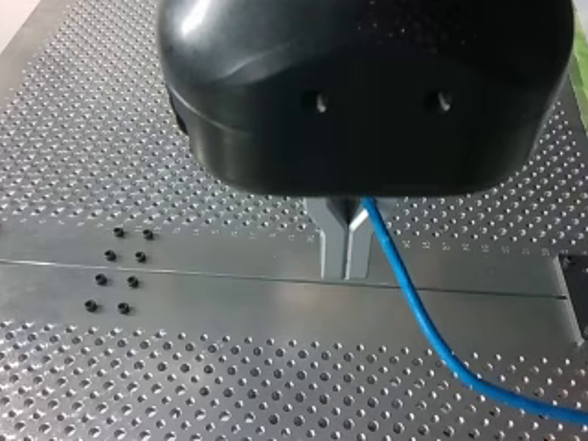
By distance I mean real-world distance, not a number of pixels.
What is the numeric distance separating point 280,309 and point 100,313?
0.17 m

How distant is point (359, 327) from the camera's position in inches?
19.87

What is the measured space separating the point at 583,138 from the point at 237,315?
18.97 inches

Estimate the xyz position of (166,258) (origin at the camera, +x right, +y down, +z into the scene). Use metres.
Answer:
(-0.127, 0.038, 0.557)

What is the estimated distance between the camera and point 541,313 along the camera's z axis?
516 mm

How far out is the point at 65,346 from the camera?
491mm

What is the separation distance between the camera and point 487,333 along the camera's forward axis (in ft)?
1.65

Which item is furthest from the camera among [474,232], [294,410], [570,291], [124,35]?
[124,35]

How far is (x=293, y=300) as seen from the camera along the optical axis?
52.4cm

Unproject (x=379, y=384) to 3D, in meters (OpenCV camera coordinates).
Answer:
(0.072, 0.139, 0.467)

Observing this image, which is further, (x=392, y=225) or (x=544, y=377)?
(x=392, y=225)

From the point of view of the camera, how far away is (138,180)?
2.073 feet

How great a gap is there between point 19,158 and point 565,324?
60.7cm

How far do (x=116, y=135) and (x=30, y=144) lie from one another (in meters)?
0.10

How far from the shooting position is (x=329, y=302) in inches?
20.60

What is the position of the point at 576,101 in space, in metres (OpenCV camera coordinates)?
(0.372, -0.156, 0.738)

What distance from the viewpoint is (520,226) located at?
0.59 meters

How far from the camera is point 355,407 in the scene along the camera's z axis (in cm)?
45.4

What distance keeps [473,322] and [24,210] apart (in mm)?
471

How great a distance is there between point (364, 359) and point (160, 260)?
0.22 m

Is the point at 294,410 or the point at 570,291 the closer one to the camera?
the point at 294,410

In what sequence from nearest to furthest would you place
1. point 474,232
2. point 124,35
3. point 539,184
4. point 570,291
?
point 570,291, point 474,232, point 539,184, point 124,35
